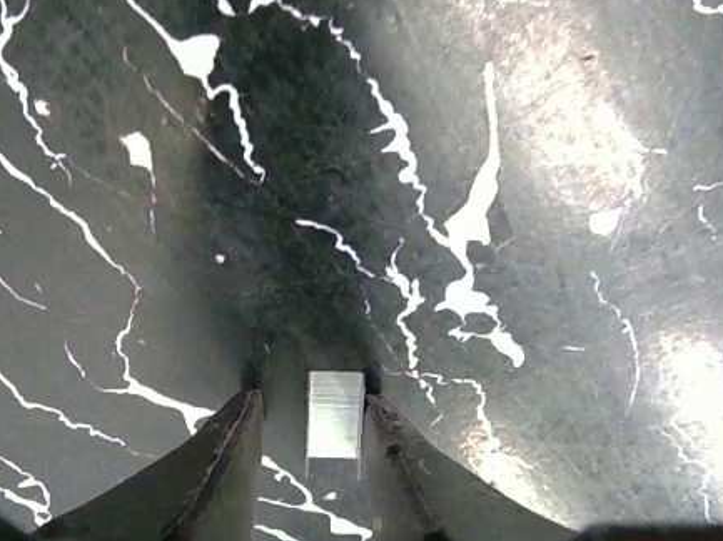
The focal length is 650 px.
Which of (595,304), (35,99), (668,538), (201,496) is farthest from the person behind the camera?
(595,304)

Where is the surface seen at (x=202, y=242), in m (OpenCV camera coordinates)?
(-0.032, -0.005, 0.130)

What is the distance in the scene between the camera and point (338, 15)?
0.11 meters

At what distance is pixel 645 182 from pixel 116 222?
4.04 inches

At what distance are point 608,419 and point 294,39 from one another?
0.359 ft

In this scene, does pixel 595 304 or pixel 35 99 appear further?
pixel 595 304

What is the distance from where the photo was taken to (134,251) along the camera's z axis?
0.13 metres

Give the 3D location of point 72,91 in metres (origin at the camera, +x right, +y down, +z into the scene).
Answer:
(-0.052, -0.032, 0.116)

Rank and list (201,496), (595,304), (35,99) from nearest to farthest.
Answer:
(201,496)
(35,99)
(595,304)

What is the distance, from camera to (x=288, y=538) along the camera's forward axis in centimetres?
16.9

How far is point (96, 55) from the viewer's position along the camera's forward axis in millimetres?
113

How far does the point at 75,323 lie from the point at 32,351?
0.045 feet

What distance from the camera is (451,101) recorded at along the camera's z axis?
0.12 m

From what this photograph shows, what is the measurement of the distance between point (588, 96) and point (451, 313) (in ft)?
0.16

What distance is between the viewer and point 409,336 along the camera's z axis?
0.464ft

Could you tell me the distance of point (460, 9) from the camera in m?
0.11

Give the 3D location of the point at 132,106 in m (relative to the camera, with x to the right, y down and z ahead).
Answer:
(-0.041, -0.030, 0.118)

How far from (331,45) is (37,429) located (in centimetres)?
11.2

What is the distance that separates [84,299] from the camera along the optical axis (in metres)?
0.14

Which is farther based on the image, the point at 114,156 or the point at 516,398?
the point at 516,398

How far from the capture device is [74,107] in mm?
117

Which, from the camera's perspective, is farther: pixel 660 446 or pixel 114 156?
pixel 660 446

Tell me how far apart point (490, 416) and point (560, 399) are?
0.64 inches
